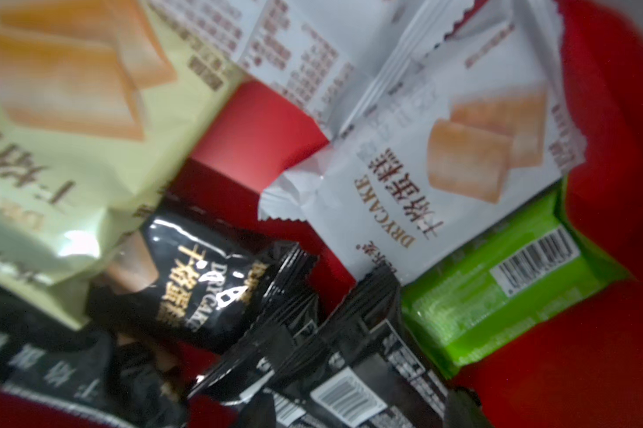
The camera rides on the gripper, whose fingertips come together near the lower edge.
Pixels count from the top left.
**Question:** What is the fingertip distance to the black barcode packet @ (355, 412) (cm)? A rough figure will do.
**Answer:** 1

